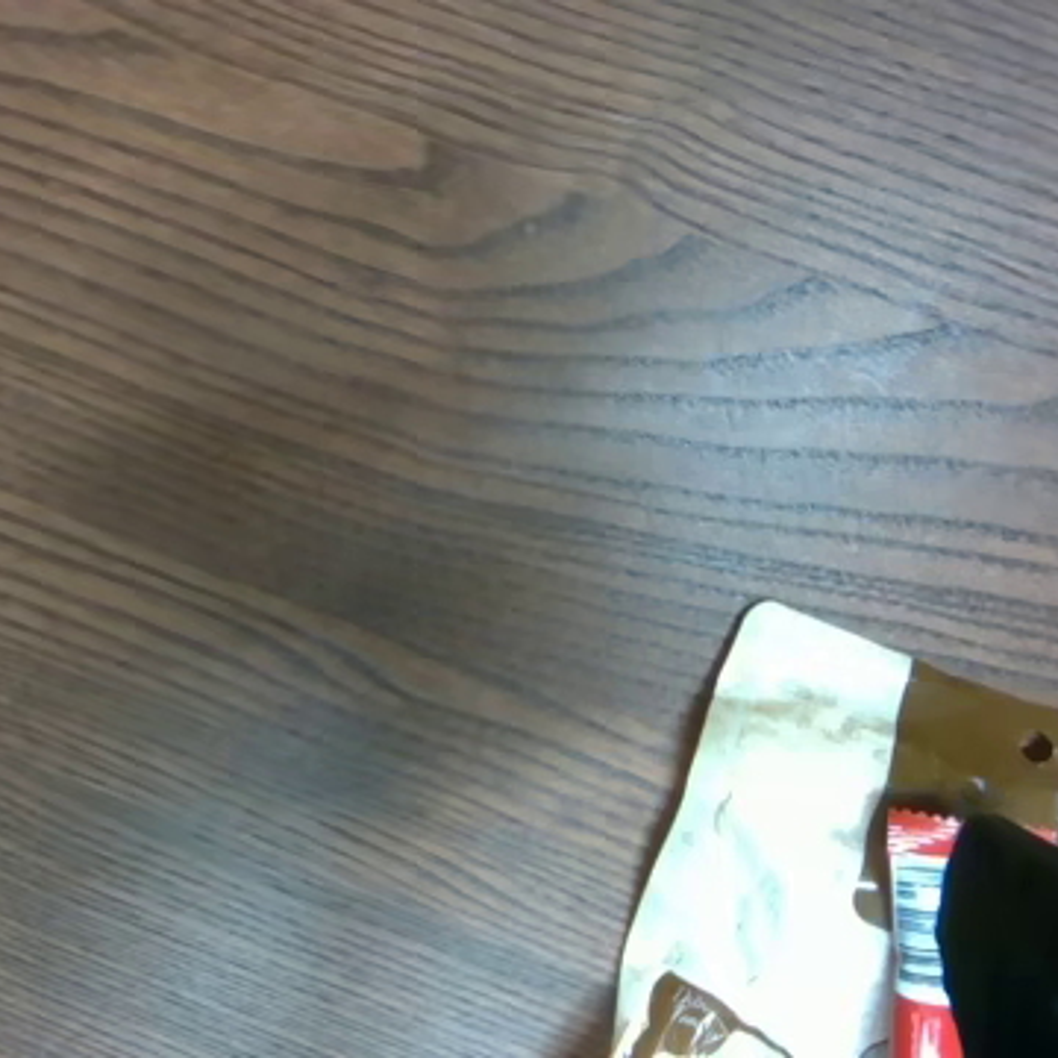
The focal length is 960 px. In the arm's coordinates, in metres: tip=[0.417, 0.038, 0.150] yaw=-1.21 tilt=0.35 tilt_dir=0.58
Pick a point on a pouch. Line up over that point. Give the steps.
Pouch: at (771, 794)
Going straight down, the gripper lands at: (467, 595)
Error right in the picture ≈ 0.079 m
Error up in the picture ≈ -0.049 m
Picture right, in the arm's axes = (cos(yaw), sin(yaw)) = (cos(-1.21), sin(-1.21)) = (0.353, -0.936)
Picture up, in the arm's axes = (-sin(yaw), cos(yaw)) = (0.936, 0.353)
Move = error right × picture right + error up × picture up = 0.079 × (0.353, -0.936) + (-0.049) × (0.936, 0.353) = (-0.018, -0.091) m
New position = tip + move = (0.417, 0.038) + (-0.018, -0.091) = (0.399, -0.053) m
Length of the move = √((-0.018)² + (-0.091)²) = 0.093 m
Lined up before moving (within 0.02 m)? 0.093 ≥ 0.02, so no
